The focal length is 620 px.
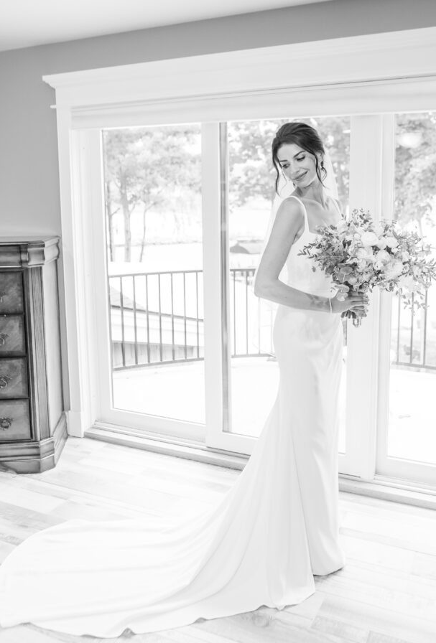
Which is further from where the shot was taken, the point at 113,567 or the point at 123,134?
the point at 123,134

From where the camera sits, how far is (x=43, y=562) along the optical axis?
2.52m

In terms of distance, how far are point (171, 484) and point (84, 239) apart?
1573 millimetres

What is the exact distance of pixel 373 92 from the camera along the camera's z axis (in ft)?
9.26

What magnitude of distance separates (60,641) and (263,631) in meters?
0.70

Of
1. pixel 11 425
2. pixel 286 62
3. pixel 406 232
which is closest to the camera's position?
pixel 406 232

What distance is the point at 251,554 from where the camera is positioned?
2.38 m

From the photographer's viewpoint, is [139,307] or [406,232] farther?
[139,307]

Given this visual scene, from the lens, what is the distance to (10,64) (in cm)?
372

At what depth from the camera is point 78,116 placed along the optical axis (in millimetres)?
3569

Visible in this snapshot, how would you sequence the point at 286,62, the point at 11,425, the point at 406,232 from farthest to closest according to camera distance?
the point at 11,425, the point at 286,62, the point at 406,232

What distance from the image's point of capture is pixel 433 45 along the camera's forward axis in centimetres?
265

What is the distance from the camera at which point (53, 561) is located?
8.29 feet

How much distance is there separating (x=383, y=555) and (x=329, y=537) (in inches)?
13.0

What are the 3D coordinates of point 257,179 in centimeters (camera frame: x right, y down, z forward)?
(21, -76, 332)

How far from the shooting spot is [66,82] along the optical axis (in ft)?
11.6

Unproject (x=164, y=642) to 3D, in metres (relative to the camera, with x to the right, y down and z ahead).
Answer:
(-0.18, 1.10, 2.12)

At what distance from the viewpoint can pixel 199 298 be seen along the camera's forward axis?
12.0 ft

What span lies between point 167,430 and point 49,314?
3.37ft

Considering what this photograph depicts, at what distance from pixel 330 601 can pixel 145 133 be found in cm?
262

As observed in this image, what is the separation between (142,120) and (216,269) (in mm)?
915

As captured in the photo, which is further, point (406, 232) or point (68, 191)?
point (68, 191)

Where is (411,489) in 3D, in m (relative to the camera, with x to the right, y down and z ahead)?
(0.98, 0.85, 3.15)
